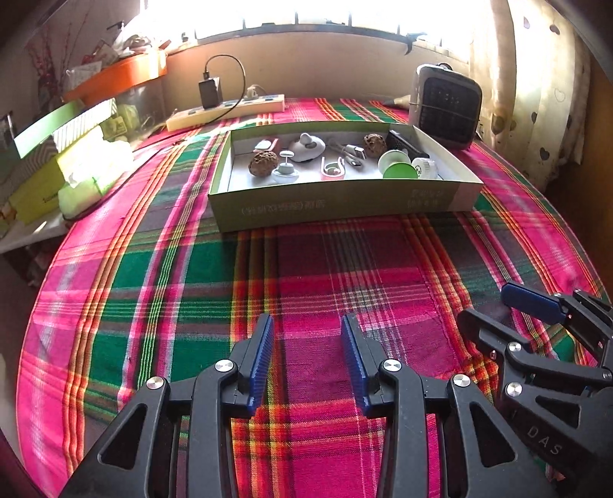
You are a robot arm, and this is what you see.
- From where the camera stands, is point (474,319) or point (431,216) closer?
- Looks like point (474,319).
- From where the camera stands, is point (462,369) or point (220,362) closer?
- Looks like point (220,362).
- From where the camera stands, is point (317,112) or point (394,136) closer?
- Looks like point (394,136).
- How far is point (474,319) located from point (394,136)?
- Approximately 9.1 inches.
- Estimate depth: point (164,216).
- Close to 7.6 inches.
